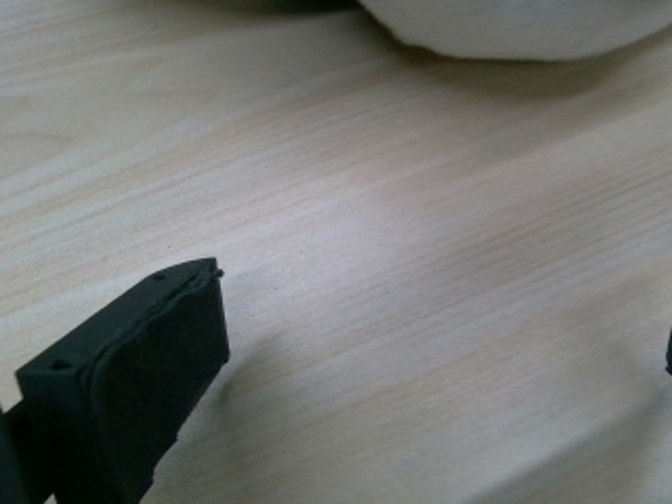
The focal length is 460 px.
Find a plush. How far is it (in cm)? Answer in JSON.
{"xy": [549, 30], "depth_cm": 10.6}
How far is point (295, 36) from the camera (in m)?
0.149
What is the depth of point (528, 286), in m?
0.110
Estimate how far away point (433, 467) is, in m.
0.093
